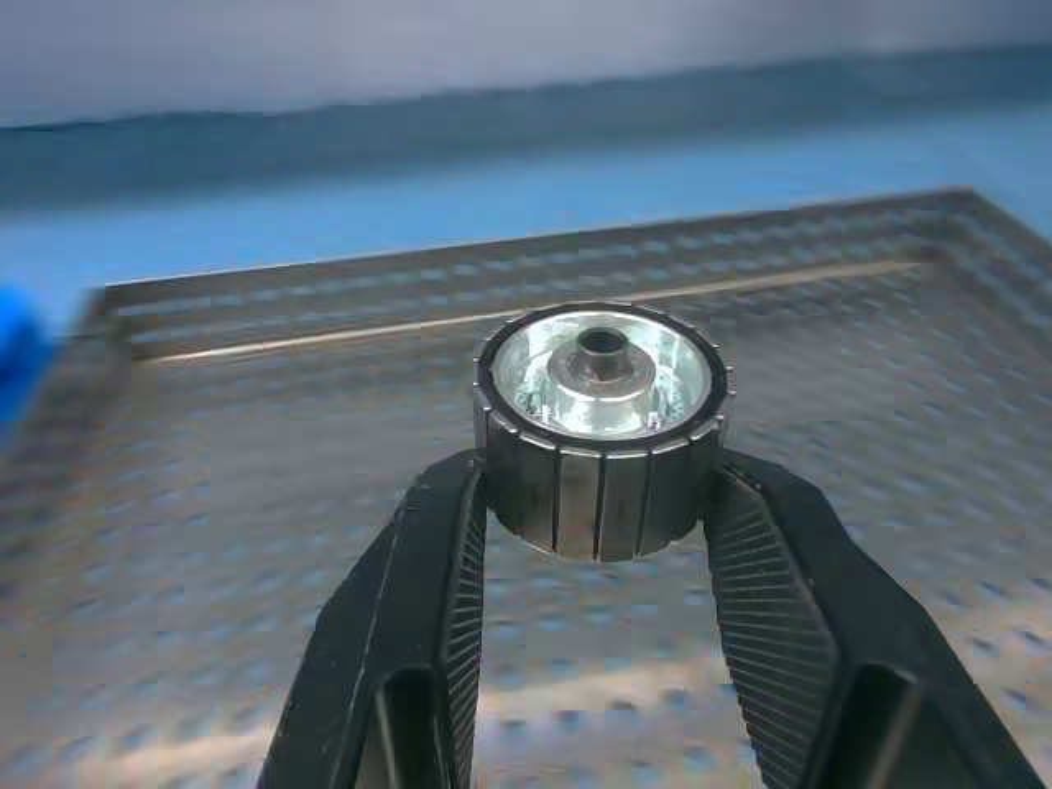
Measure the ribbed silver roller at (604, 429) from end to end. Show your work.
Real size ~ 4.0 cm
Endpoints: (604, 303), (604, 561)
Size in the image = 561 - 303 = 258 px
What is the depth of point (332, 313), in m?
0.312
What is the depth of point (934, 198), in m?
0.330
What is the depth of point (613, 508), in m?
0.085
